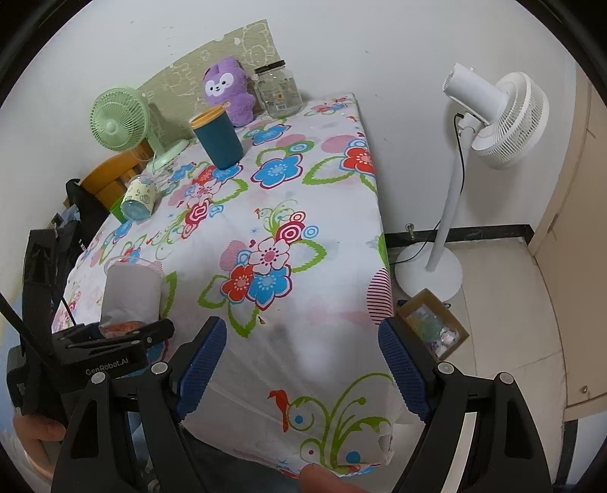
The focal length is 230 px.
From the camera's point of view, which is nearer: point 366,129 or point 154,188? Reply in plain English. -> That would be point 154,188.
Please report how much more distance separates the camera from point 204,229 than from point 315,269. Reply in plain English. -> Looks like 3.4 inches.
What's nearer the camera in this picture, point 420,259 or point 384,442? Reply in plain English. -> The closer one is point 384,442.
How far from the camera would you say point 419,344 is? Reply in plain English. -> The camera is 3.3 inches from point 419,344.
